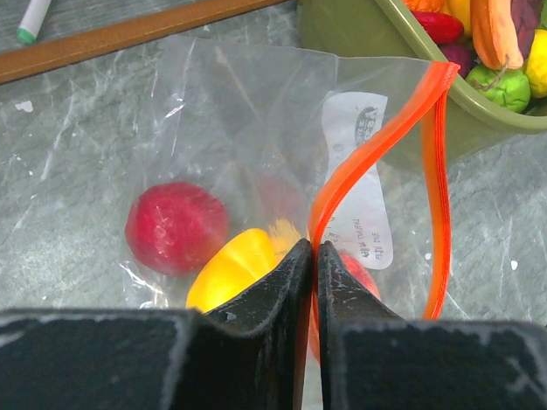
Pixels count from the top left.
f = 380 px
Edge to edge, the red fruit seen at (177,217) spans 7 centimeters.
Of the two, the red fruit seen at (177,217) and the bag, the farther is the bag.
